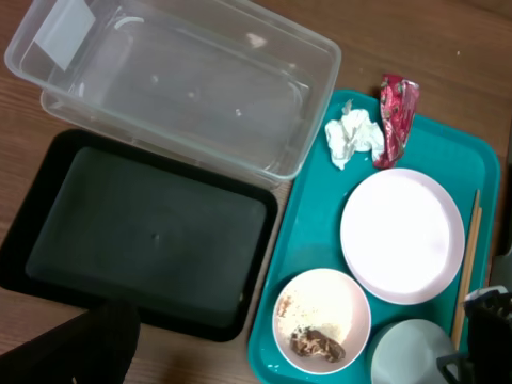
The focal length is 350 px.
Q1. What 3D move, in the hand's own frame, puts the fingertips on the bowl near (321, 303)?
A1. The TCP reaches the bowl near (321, 303) after a tool-frame translation of 0.021 m to the right, 0.249 m down and 0.265 m forward.

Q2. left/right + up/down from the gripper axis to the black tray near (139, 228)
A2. Go 0.205 m to the left and 0.154 m down.

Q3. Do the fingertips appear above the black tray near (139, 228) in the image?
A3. No.

